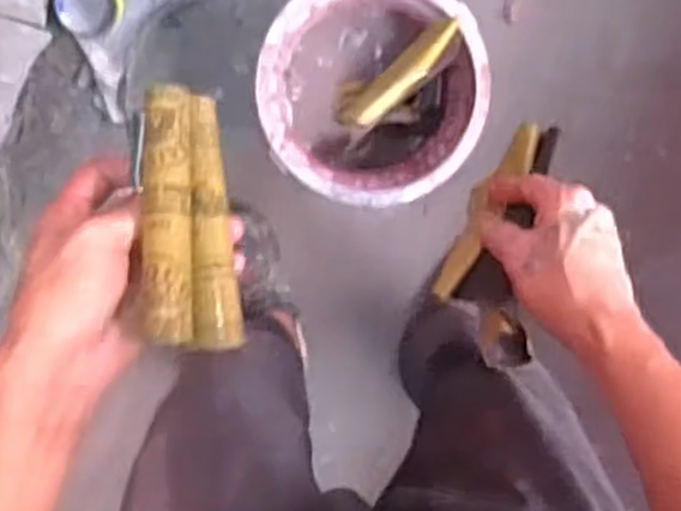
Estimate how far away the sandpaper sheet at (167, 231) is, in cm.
48.6
